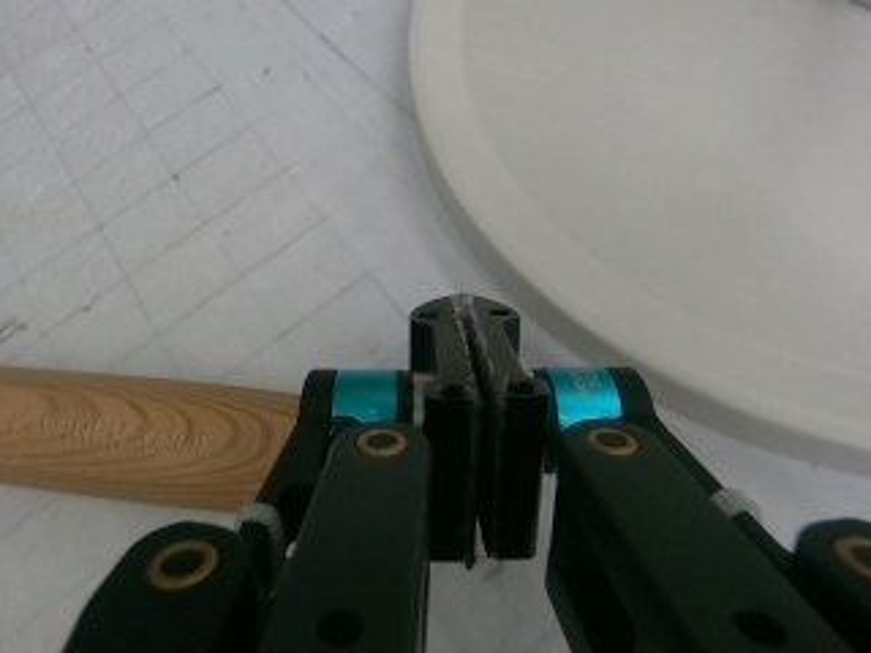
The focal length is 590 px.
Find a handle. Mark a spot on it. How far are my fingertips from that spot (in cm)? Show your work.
Where the fingertips would meet: at (444, 359), depth ~ 11.2 cm
Handle: at (77, 436), depth ~ 10.9 cm
Ahead = object depth - fingertip depth = 10.9 - 11.2 = -0.3 cm
Right of the fingertips ~ -6.8 cm
Down from the fingertips ~ 1.4 cm
Straight-line distance = sqrt(ahead**2 + right**2 + down**2) = sqrt((-0.3)**2 + (-6.8)**2 + 1.4**2) = 6.9 cm
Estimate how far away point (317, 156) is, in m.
0.150
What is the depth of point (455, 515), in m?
0.075
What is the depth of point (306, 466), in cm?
7.1
